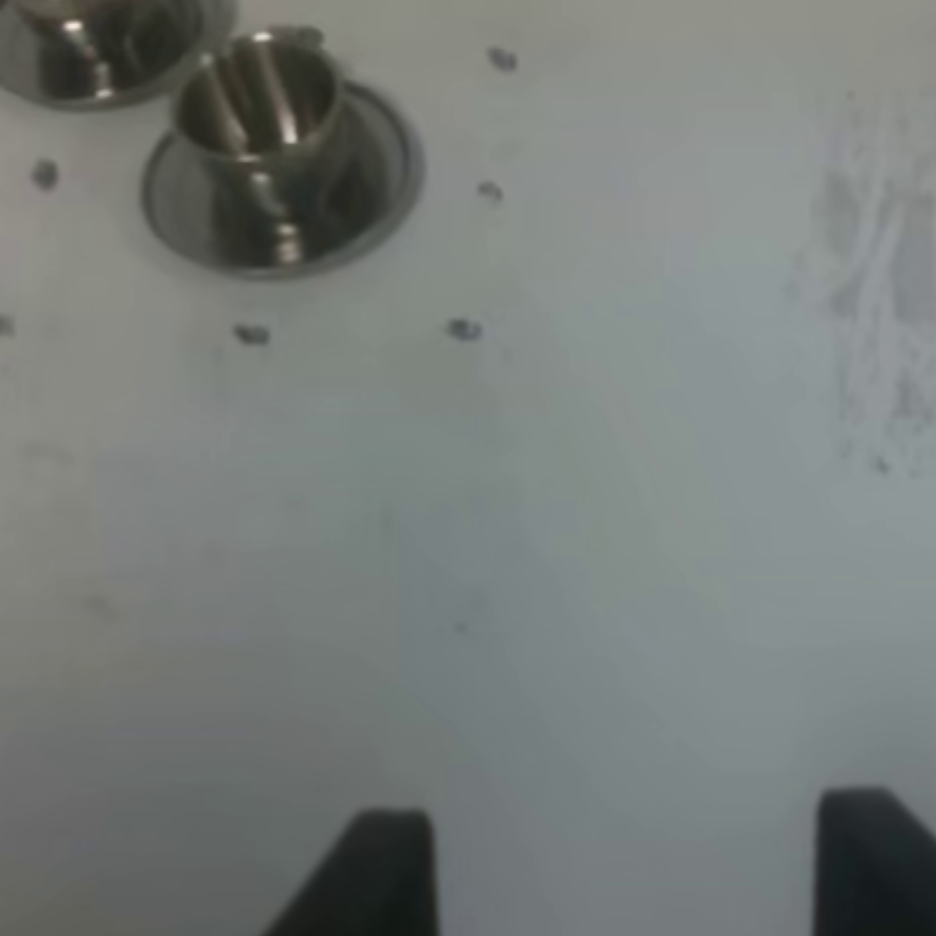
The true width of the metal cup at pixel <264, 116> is 0.05 m.
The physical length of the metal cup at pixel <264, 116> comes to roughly 0.07 m.
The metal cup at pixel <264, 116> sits 0.49 m from the camera.
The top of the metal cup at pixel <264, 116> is 0.04 m above the tabletop.
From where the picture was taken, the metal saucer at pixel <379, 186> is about 0.49 m away.
